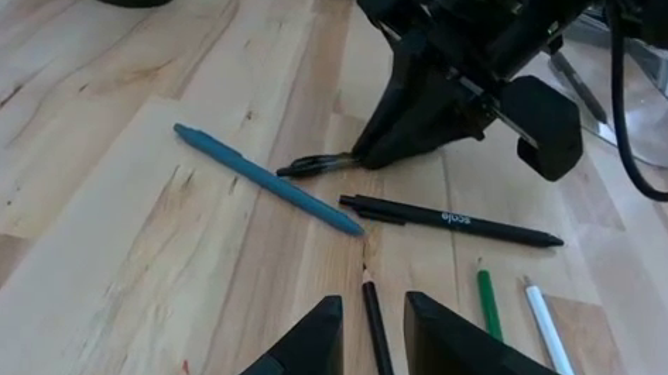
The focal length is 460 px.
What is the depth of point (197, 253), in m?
0.241
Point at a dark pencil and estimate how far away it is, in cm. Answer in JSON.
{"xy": [370, 295], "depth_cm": 23.6}
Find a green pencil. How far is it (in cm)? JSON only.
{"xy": [486, 292], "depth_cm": 25.2}
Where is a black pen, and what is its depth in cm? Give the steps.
Location: (376, 209)
Edges: (339, 202), (562, 245)
Size in pixels = sqrt((562 - 339)^2 + (245 - 202)^2) = 227 px
True size: about 14.7 cm
Distance from the camera = focal length * true size / size in pixels = 460 * 14.7 / 227 = 29.8 cm
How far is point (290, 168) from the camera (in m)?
0.297
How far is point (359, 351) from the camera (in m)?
0.217
